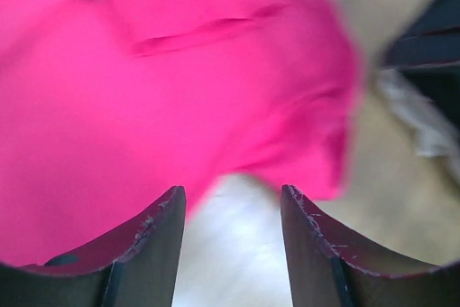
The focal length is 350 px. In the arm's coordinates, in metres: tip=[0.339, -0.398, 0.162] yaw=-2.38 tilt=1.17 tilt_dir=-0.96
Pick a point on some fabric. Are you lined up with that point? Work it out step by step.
Fabric: at (123, 67)
Going straight down, the gripper lands at: (171, 216)
Offset right in the picture: about -0.046 m
Offset up in the picture: about 0.124 m
Picture right, in the arm's axes = (cos(yaw), sin(yaw)) = (cos(-2.38), sin(-2.38)) = (-0.724, -0.690)
Picture up, in the arm's axes = (-sin(yaw), cos(yaw)) = (0.690, -0.724)
Move = offset right * picture right + offset up * picture up = -0.046 * (-0.724, -0.690) + 0.124 * (0.690, -0.724) = (0.119, -0.058) m
New position = tip + move = (0.339, -0.398) + (0.119, -0.058) = (0.458, -0.456) m
Distance to move = sqrt(0.119^2 + (-0.058)^2) = 0.132 m
Lined up (within 0.02 m)? 0.132 >= 0.02, so no
